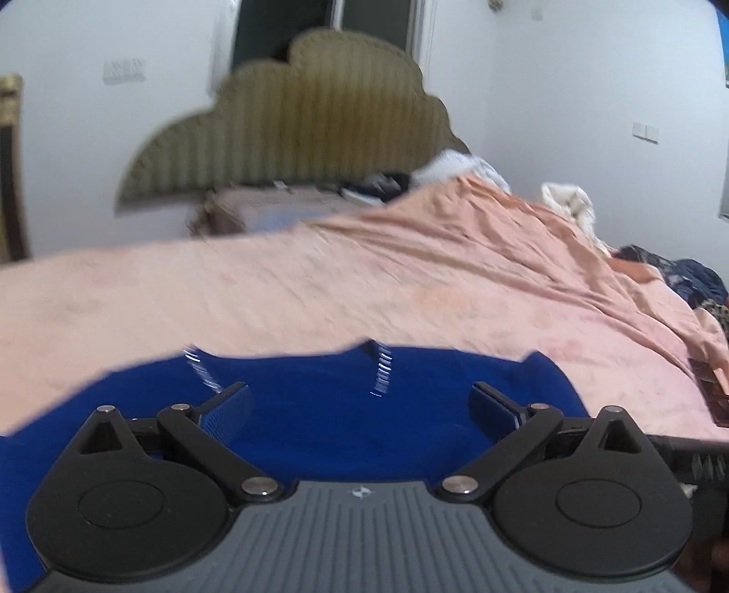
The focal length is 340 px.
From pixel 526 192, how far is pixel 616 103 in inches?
35.72

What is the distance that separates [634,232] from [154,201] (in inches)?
95.07

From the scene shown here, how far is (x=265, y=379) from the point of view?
0.967 ft

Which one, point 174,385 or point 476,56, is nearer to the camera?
point 174,385

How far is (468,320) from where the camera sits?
1.413 ft

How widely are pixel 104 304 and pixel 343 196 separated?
101.4 centimetres

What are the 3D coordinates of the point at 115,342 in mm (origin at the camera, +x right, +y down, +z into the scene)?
(-271, 44, 304)

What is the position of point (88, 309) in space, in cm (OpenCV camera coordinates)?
(-36.5, 0.9, 35.0)

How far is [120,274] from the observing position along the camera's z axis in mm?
446

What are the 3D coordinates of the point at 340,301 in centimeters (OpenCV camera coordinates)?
(-2.7, -0.2, 44.7)

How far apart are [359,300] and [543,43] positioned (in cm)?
234.8

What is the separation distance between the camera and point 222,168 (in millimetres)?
1236

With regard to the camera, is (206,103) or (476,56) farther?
(476,56)

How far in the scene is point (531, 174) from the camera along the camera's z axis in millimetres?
1919

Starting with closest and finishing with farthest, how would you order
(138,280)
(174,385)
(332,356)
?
(174,385)
(332,356)
(138,280)

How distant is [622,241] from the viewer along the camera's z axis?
5.046 ft

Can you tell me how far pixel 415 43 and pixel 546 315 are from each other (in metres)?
1.811

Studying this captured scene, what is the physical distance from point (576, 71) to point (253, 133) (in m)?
1.944

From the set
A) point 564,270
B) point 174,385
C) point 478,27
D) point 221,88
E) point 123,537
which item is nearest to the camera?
point 123,537

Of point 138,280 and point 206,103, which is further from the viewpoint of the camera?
point 206,103

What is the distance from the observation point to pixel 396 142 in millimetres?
1690

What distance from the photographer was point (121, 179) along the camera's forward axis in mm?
1019

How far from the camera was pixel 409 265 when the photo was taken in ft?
1.895
